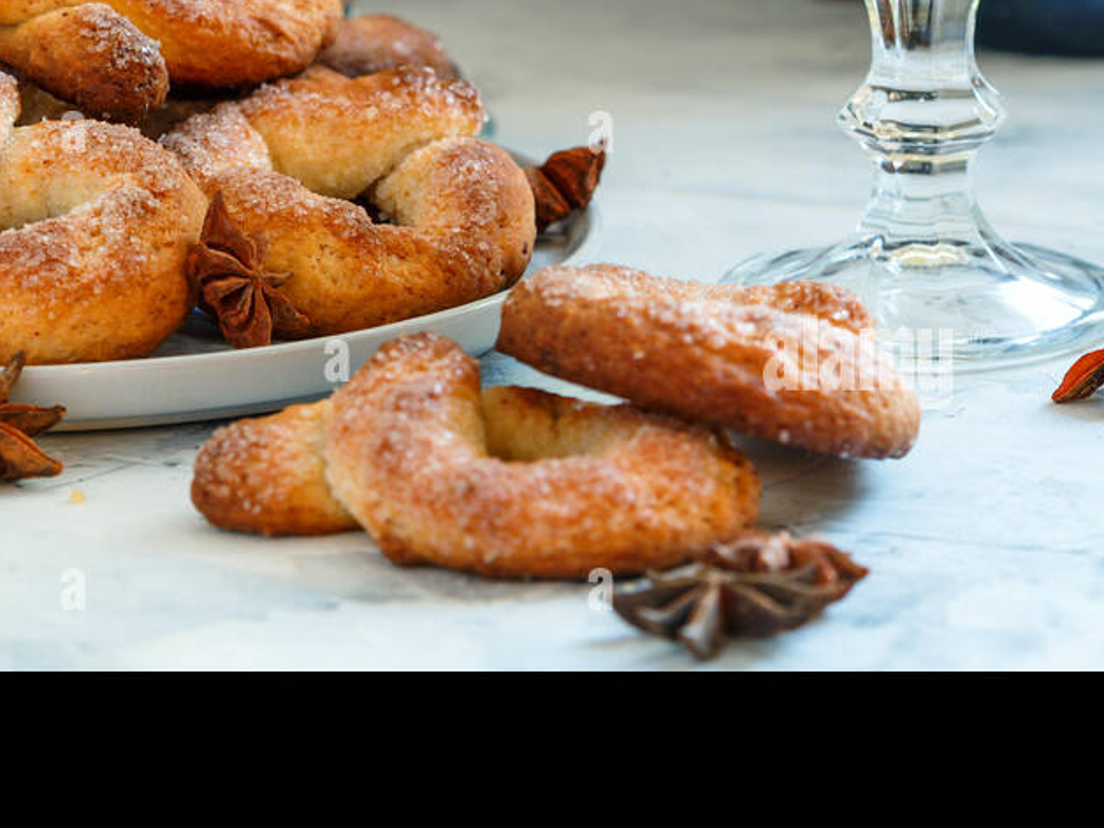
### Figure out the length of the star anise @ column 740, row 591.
approximately 0.033 m

